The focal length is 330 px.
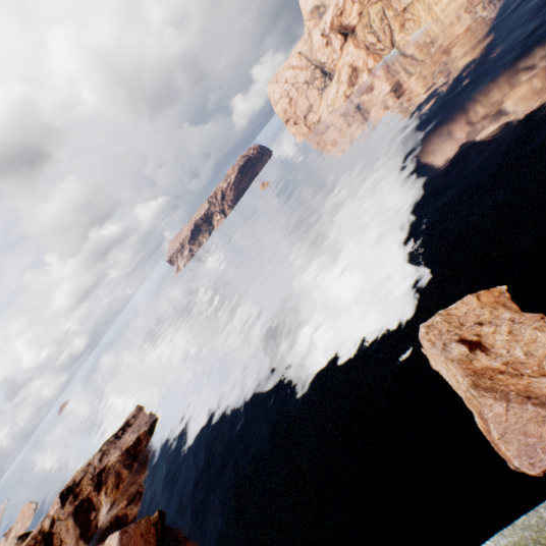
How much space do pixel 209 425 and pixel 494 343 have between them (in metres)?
45.7

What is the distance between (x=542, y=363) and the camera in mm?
23795

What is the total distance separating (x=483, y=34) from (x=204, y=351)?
8978 cm

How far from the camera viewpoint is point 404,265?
1620 inches

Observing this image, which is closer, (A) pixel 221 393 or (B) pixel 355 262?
(B) pixel 355 262

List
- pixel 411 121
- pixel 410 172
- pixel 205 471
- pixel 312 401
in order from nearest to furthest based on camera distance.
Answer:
pixel 312 401
pixel 205 471
pixel 410 172
pixel 411 121

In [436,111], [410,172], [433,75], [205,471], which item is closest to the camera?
[205,471]

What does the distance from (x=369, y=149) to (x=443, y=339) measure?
57110 millimetres

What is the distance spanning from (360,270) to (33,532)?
3215 inches

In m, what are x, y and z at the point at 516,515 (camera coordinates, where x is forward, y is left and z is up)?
(20.59, -14.20, -14.08)

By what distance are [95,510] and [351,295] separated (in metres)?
69.1

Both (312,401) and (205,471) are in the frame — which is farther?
(205,471)

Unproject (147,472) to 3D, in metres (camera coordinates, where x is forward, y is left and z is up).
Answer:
(65.10, 24.53, -38.52)

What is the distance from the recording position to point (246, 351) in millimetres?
62176

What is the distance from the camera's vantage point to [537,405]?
21.9m

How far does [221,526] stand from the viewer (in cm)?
3971

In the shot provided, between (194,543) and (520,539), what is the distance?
37.0 m

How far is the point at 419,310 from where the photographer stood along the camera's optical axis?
35260mm

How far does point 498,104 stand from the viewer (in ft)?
149

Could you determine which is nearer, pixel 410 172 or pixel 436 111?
pixel 410 172

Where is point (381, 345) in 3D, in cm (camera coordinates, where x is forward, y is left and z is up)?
(3653, -1176, -779)

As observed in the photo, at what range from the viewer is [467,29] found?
70821 millimetres

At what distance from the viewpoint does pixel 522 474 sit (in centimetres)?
2147
